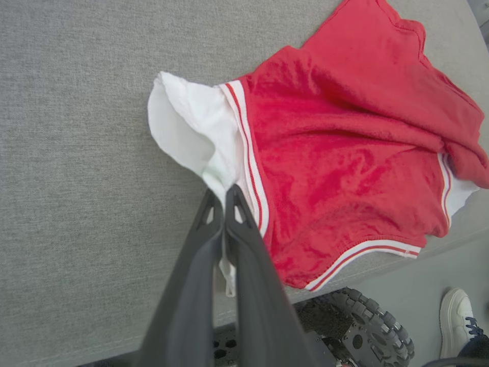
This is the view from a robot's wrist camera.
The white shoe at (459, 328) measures 9.5cm across.
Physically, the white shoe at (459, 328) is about 17.0cm in length.
